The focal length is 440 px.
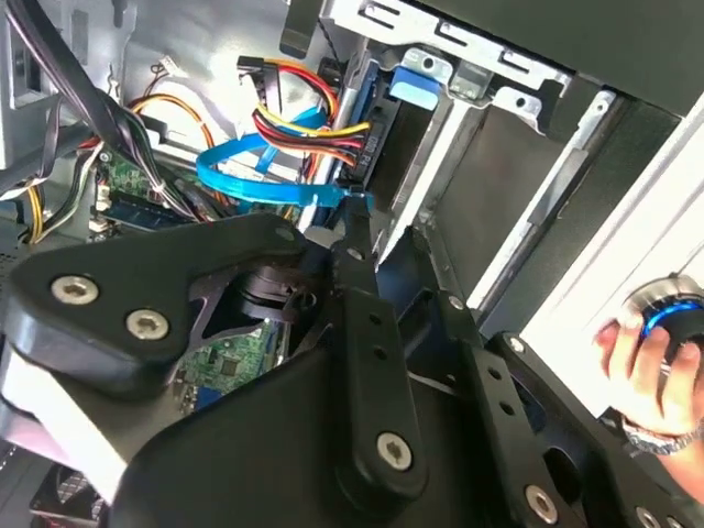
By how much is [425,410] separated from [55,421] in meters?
0.062

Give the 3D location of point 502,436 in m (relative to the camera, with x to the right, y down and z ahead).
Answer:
(0.026, 0.030, 0.075)

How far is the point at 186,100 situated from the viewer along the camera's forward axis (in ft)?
0.988

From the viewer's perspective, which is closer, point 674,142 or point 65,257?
point 65,257

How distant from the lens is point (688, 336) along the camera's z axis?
0.355 meters

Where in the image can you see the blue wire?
(260, 191)

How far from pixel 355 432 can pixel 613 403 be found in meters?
0.449

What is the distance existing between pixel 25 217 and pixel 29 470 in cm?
19.6

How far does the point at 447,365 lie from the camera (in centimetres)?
10.3

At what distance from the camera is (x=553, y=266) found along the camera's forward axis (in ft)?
0.557

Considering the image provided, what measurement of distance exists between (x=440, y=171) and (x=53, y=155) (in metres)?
0.247

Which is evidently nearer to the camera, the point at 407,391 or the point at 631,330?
the point at 407,391

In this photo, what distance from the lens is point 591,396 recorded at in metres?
0.469

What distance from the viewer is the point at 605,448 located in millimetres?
89

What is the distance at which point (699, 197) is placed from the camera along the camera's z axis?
0.345 metres

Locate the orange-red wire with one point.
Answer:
(334,153)

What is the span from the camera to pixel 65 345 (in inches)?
2.42

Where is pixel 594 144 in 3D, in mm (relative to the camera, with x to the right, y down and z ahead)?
(84, -40, 148)

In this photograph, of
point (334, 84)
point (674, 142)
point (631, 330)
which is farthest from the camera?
point (631, 330)
